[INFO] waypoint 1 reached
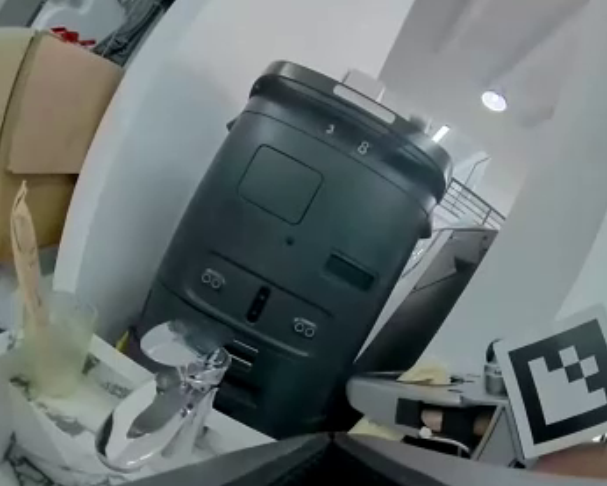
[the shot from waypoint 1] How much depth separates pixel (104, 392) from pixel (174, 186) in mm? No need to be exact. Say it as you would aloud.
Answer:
five hundred twenty-three millimetres
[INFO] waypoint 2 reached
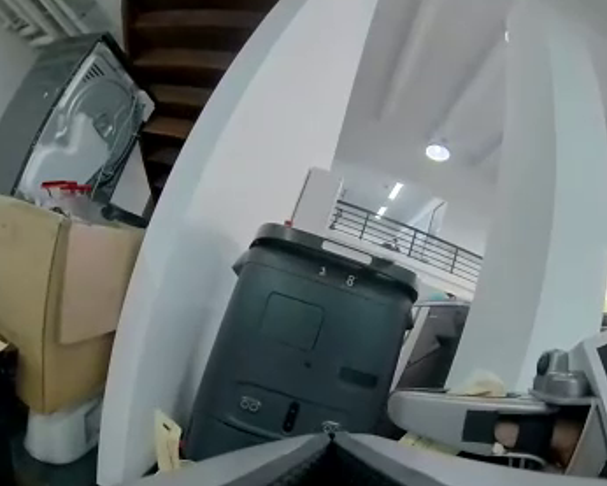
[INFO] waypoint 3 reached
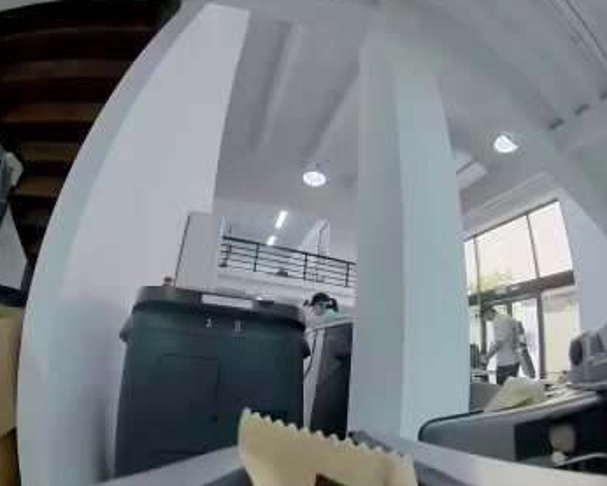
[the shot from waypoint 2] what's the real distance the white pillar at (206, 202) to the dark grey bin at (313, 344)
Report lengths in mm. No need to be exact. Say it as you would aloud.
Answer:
four hundred ninety-two millimetres
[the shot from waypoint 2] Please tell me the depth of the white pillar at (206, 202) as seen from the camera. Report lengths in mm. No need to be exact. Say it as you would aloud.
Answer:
seven hundred forty-six millimetres
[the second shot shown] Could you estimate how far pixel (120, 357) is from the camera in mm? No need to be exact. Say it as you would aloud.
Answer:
five hundred eighty millimetres
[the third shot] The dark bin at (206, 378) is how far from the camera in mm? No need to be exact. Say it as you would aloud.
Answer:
six hundred eight millimetres
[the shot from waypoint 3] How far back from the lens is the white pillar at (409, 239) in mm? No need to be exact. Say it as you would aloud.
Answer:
five hundred seventy-two millimetres
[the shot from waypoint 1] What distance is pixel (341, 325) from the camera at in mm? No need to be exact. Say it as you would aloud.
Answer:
five hundred seventy-four millimetres
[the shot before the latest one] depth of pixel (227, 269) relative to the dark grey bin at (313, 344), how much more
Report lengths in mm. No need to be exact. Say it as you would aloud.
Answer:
three hundred ninety-five millimetres
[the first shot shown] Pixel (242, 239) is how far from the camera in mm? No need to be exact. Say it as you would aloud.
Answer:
five hundred sixty-nine millimetres
